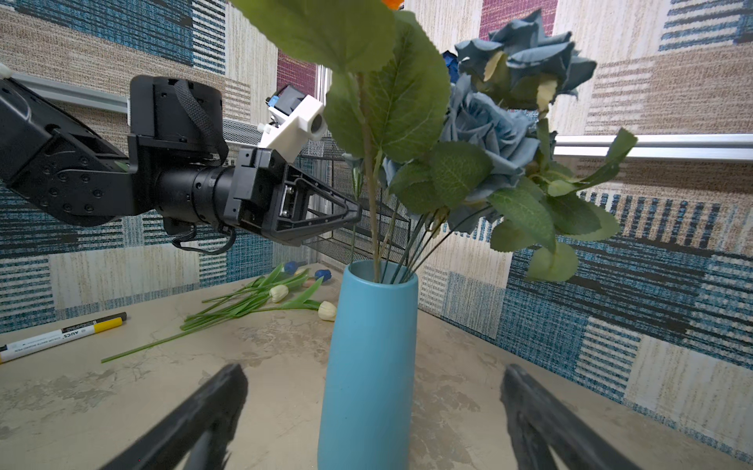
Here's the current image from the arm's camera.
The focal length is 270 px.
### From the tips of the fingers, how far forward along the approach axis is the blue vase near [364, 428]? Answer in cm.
Roughly 7.3 centimeters ahead of the tips.

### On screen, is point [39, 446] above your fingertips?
No.

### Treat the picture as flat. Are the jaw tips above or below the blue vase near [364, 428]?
In the picture, the jaw tips are above the blue vase near [364, 428].

